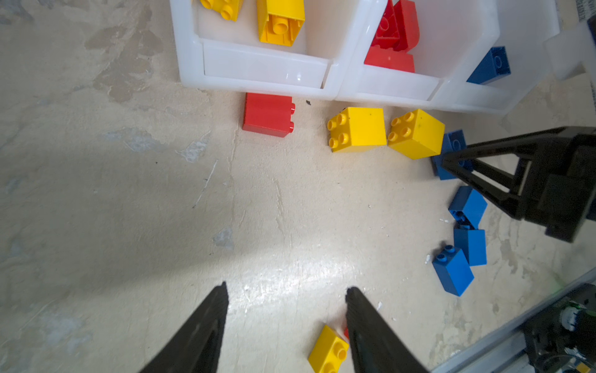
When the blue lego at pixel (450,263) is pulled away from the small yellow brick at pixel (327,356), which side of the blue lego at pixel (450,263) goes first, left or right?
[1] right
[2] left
1

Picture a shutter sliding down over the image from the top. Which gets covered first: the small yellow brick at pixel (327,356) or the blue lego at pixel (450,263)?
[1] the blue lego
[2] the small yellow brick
1

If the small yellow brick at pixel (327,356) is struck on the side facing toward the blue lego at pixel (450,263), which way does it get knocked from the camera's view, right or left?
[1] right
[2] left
2

